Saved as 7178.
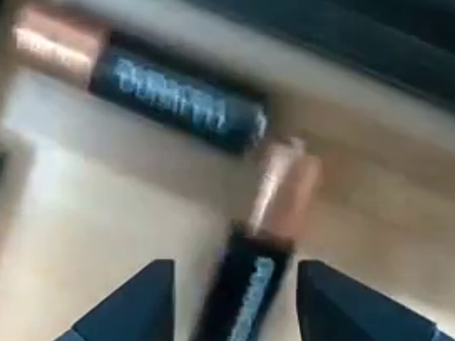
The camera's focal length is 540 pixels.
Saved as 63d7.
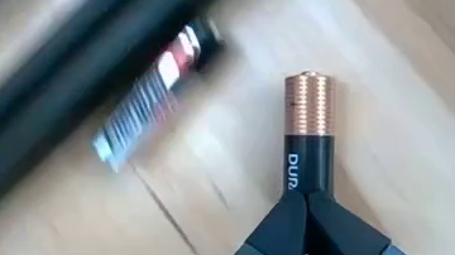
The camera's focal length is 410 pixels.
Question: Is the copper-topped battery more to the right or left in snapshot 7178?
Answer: Left

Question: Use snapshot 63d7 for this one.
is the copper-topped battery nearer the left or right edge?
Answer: Right

